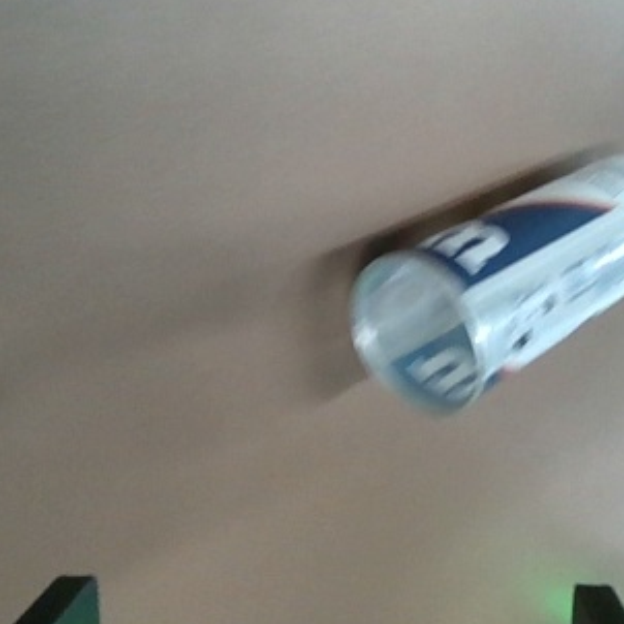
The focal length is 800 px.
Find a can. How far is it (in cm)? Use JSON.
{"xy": [455, 310], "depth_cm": 34.0}
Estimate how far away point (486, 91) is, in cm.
39.6
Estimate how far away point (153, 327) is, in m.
0.30
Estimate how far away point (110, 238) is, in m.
0.27
